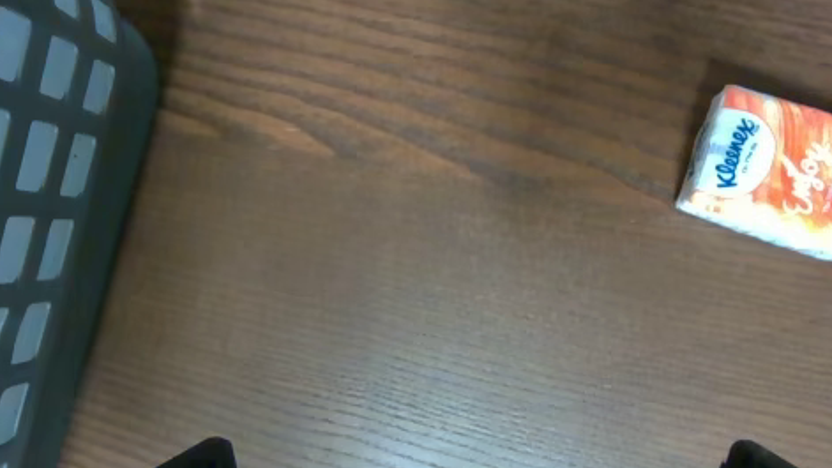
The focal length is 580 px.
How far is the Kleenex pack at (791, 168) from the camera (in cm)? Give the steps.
True size ~ 5.6 cm
Edges: (768, 240), (812, 108)
Size in pixels = sqrt((812 - 768)**2 + (240 - 108)**2) = 139 px
Depth = focal length * true size / size in pixels = 580 * 5.6 / 139 = 23.4 cm
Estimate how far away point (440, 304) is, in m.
0.275
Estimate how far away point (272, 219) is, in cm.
28.4
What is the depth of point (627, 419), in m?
0.266
